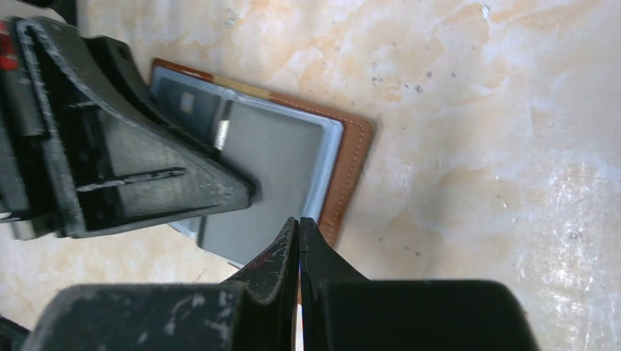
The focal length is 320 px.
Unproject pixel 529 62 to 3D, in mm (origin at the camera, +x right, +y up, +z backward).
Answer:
(87, 45, -127)

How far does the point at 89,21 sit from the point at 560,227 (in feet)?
1.127

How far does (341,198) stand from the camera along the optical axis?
16.2cm

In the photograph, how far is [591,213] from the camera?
0.120 m

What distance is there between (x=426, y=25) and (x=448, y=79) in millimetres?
27

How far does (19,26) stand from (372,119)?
15.7 centimetres

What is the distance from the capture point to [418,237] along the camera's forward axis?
0.149m

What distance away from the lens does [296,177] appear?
168mm

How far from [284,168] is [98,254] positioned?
7.93 inches

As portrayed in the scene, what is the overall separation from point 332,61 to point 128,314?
6.12 inches

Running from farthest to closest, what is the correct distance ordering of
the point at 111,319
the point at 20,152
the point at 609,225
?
the point at 20,152 > the point at 609,225 > the point at 111,319

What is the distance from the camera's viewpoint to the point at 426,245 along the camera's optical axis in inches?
5.79

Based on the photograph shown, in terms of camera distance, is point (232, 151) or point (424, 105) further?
point (232, 151)

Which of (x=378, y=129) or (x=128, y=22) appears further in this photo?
(x=128, y=22)

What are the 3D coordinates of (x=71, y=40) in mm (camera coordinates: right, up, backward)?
(-111, 63, -147)

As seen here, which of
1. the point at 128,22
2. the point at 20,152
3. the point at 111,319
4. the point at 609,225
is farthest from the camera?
the point at 128,22

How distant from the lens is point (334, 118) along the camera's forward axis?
16.0 cm

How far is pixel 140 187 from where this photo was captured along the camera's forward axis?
0.158 metres

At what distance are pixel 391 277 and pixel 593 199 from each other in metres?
0.086

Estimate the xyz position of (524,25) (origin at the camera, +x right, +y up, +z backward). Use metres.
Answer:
(0.086, 0.060, -0.128)

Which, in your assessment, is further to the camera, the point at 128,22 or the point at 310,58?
the point at 128,22

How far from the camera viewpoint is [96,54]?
0.579ft

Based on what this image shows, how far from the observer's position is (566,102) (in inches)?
4.81
